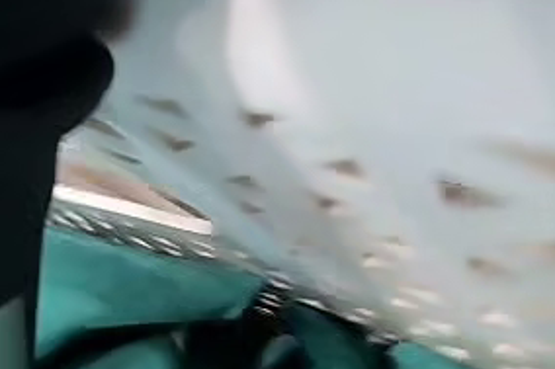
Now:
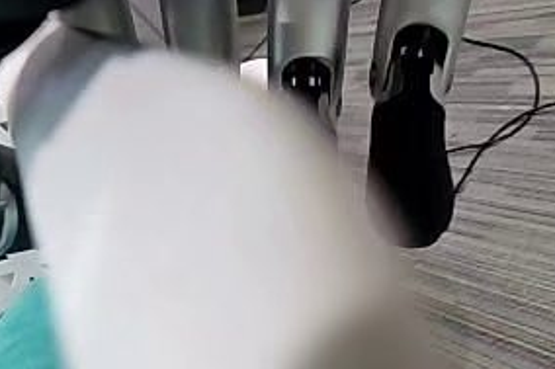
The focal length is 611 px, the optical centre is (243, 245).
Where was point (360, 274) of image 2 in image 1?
moved
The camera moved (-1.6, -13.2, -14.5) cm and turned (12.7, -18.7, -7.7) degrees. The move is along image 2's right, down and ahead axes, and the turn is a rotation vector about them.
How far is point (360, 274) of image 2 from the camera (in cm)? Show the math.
Same point in image 1: it moved, so can't triangulate
Depth by eye ~ 5.8 cm
